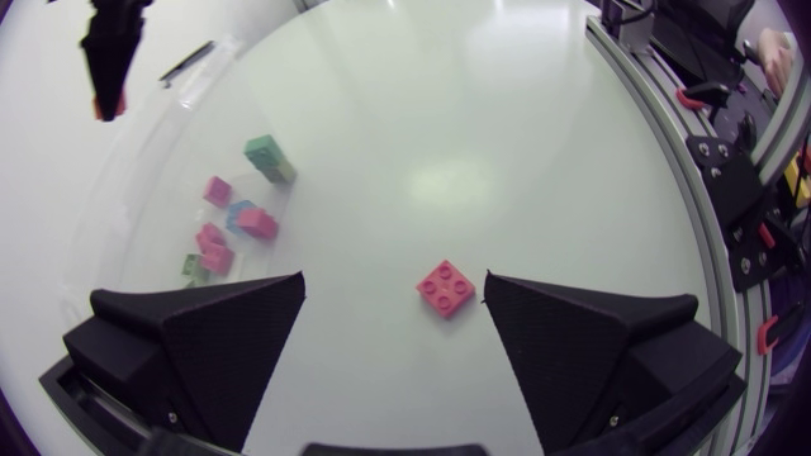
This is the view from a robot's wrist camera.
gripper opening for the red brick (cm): 3
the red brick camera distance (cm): 20
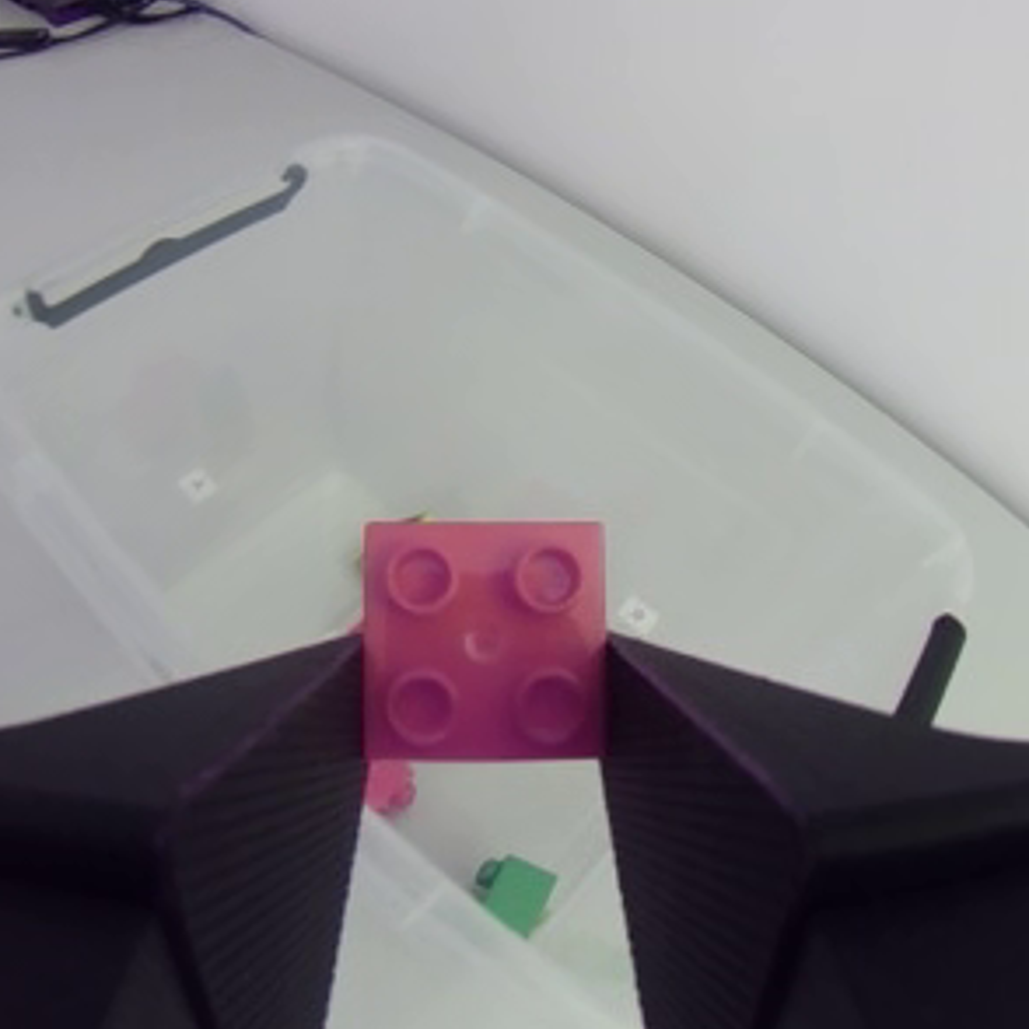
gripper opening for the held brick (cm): 3
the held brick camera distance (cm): 10
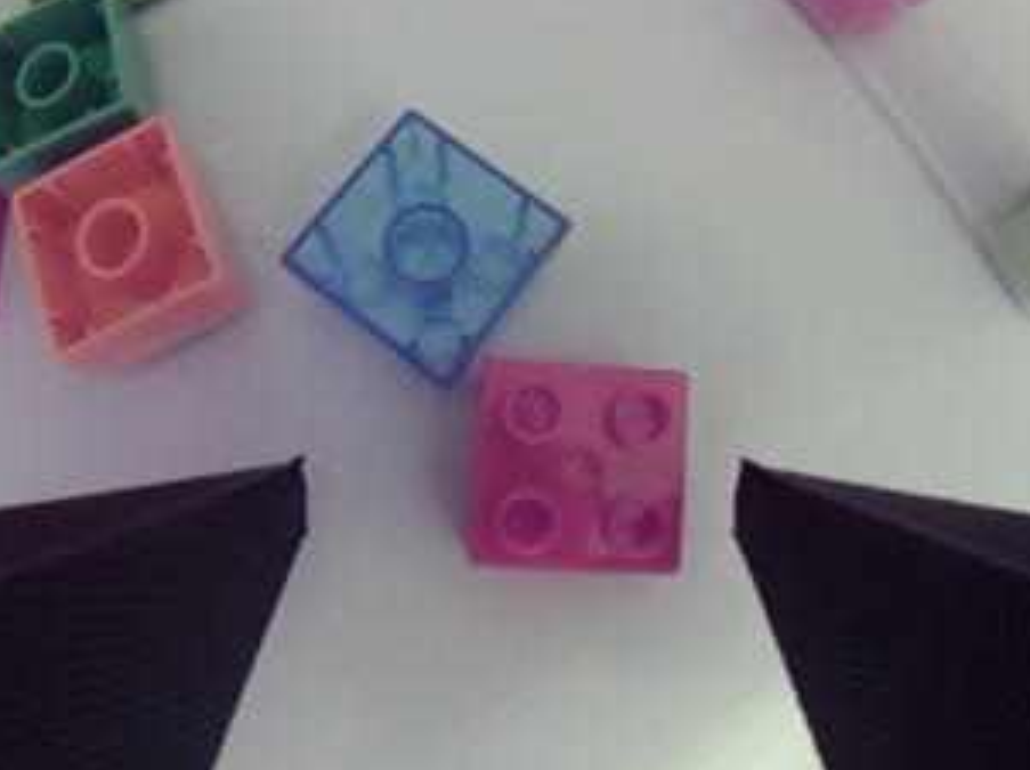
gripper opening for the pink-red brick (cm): 3
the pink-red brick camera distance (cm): 11
